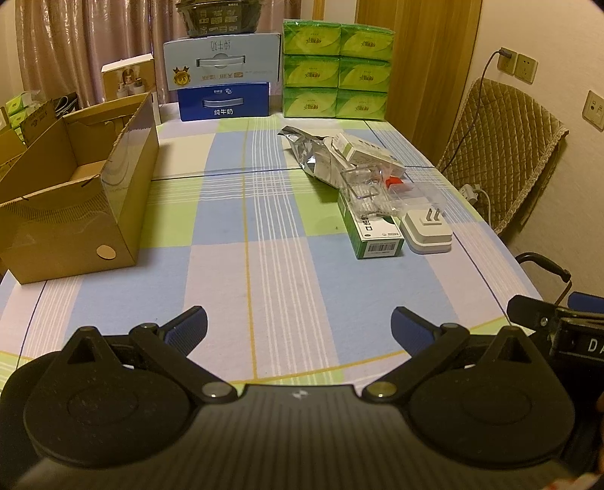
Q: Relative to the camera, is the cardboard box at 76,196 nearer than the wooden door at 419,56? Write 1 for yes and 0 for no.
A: 1
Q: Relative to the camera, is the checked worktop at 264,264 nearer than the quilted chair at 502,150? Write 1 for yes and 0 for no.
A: 1
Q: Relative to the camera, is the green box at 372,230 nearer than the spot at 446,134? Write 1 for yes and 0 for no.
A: 1
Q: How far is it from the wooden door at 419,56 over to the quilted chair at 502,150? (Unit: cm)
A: About 42.6 centimetres, straight-line.
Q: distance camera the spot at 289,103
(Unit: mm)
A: 628 millimetres.
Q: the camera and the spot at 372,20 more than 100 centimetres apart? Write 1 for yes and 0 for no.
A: 0
